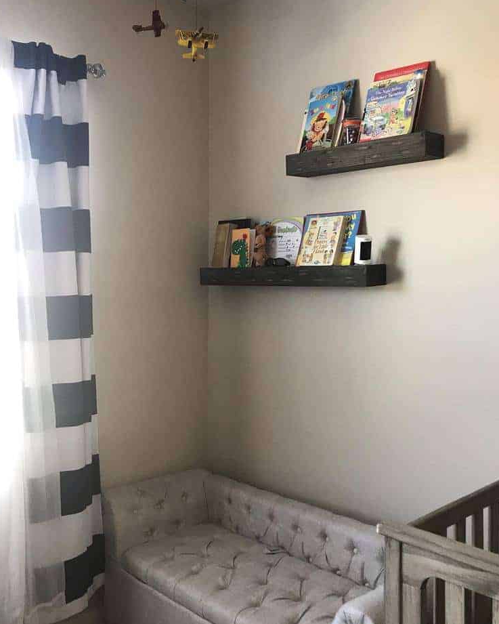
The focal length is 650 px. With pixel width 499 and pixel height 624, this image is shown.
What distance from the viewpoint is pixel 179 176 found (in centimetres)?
306

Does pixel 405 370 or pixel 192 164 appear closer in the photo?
pixel 405 370

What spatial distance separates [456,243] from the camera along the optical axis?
89.3 inches

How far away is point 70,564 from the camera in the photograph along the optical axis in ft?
8.16

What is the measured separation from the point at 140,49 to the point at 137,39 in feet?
0.13

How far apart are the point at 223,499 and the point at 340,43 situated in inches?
78.9

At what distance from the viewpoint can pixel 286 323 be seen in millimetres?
2871

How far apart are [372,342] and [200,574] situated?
110 centimetres

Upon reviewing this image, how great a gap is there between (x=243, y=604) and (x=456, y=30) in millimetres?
2098

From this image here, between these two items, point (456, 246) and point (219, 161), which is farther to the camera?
point (219, 161)

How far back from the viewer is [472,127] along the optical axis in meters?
2.22

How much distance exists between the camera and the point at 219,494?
116 inches

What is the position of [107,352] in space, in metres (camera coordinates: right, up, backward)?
(-0.61, -0.18, -2.81)

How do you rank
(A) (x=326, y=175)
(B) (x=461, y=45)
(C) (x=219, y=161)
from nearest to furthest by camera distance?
(B) (x=461, y=45)
(A) (x=326, y=175)
(C) (x=219, y=161)

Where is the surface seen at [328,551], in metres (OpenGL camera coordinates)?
(0.30, -0.91, -2.47)

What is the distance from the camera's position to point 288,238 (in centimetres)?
280

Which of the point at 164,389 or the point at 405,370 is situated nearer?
the point at 405,370

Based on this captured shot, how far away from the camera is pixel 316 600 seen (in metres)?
2.22

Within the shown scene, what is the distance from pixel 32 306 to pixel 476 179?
64.4 inches

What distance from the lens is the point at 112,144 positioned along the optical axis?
279cm

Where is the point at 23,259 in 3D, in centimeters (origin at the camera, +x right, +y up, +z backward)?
(-83, 19, -237)

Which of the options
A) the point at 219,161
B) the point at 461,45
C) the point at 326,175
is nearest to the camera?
the point at 461,45

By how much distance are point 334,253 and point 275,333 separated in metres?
0.55
